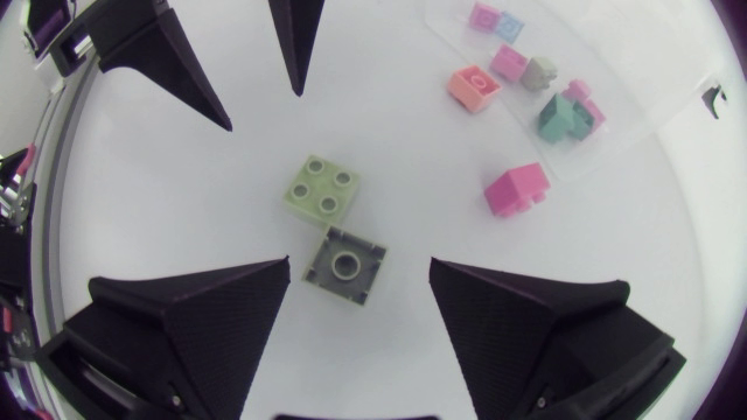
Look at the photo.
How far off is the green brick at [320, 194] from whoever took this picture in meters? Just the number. 0.135
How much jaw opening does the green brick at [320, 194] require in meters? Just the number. 0.032
